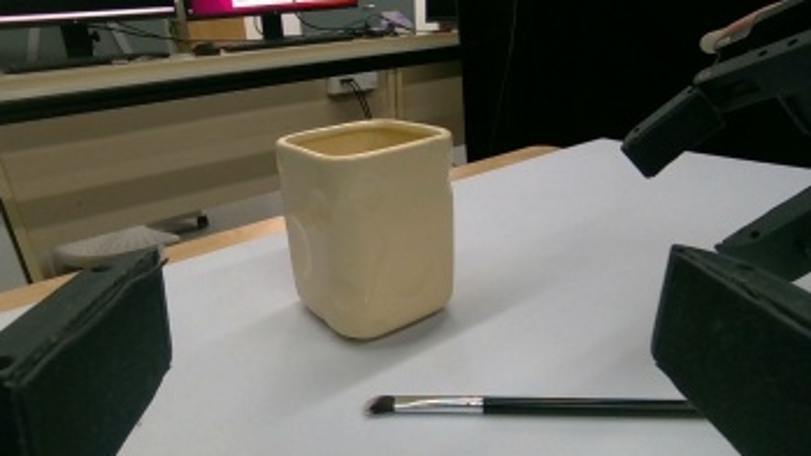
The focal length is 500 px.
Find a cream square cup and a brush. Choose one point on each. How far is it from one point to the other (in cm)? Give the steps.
Cream square cup: pixel (361, 171), depth ≈ 24.4 cm
Brush: pixel (384, 403), depth ≈ 23.5 cm
Offset across the image ≈ 11.0 cm
Depth offset = 24.4 - 23.5 = 0.9 cm
Distance = sqrt(offset across the image^2 + depth offset^2) = sqrt(11.0^2 + 0.9^2) = 11.0 cm
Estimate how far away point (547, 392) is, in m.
0.237
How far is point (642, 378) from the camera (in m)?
0.240
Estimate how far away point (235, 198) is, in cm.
154.9
